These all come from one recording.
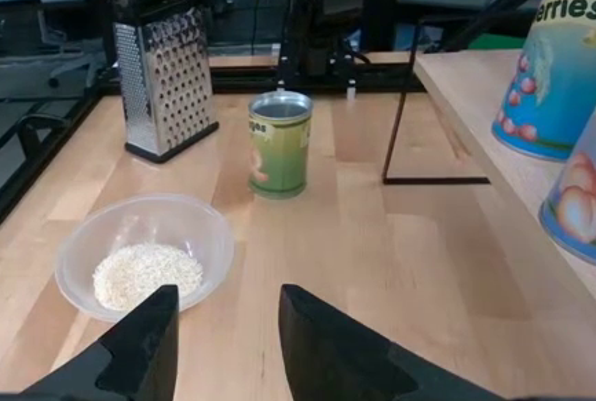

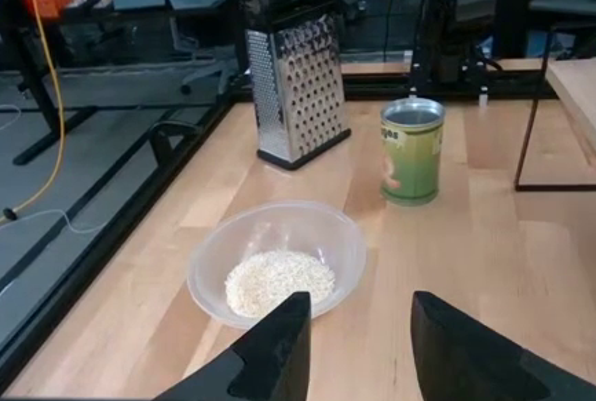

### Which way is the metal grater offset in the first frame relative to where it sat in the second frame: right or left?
left

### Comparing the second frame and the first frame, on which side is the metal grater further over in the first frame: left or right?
left

